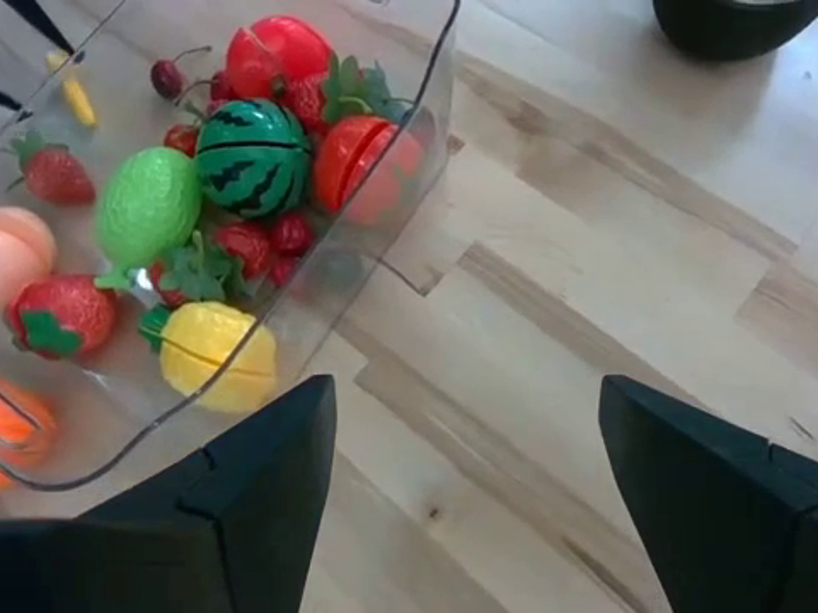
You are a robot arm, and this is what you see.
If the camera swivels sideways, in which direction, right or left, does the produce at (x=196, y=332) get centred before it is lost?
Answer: Left
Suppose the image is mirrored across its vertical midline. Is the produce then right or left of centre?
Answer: Right
